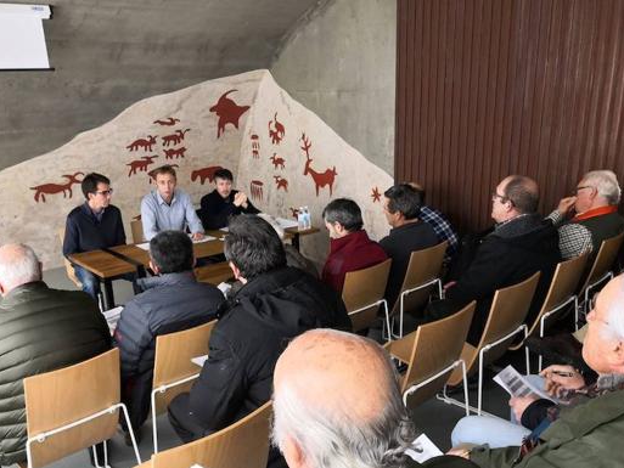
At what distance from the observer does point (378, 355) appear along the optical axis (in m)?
0.97

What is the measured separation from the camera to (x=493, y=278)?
2.84 meters

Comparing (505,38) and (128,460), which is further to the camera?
(505,38)

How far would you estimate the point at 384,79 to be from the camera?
478 centimetres

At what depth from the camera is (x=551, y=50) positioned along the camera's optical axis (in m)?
3.69

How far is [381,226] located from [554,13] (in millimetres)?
2300

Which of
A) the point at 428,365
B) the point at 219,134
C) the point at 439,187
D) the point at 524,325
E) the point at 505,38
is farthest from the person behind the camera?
the point at 219,134

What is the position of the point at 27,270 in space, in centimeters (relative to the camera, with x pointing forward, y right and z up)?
(214, -116, -15)

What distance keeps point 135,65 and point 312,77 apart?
1737 mm

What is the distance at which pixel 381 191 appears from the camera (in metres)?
5.05

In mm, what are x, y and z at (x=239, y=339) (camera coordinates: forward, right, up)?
(1781, -247, -358)

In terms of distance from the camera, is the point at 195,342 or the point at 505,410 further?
the point at 505,410

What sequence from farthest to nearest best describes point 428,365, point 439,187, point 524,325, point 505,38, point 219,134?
point 219,134
point 439,187
point 505,38
point 524,325
point 428,365

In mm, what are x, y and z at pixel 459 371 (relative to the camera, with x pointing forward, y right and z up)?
(2615, 735, -686)

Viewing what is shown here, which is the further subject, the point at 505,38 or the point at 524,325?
the point at 505,38

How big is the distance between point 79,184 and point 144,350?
150 inches

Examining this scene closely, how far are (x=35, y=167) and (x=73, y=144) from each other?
42cm

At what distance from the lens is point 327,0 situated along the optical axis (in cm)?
512

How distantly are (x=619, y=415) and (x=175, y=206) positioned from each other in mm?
3744

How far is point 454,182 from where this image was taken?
14.7 feet

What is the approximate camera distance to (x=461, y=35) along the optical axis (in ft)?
13.6

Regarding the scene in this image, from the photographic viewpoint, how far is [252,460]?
65.1 inches

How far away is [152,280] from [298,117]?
12.1ft
